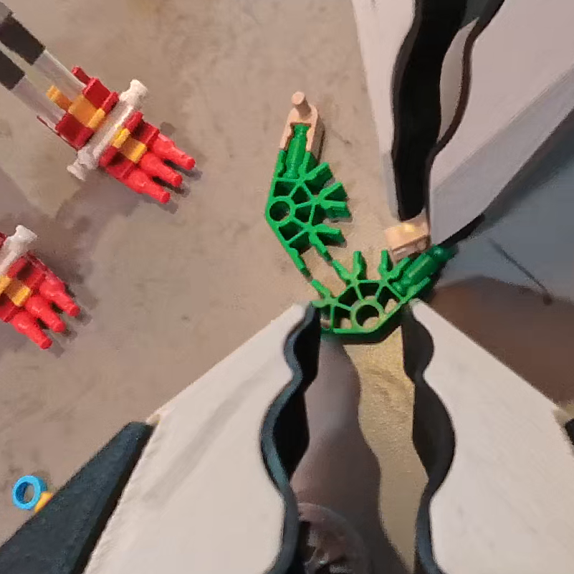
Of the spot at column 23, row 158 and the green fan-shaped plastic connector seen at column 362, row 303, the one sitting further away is the spot at column 23, row 158.
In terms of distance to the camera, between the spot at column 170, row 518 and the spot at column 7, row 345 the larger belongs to the spot at column 7, row 345.
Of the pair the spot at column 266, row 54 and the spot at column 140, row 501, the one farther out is the spot at column 266, row 54.
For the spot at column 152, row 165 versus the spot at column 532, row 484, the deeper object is the spot at column 152, row 165.
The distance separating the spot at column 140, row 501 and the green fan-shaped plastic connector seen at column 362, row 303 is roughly 8.7 cm.
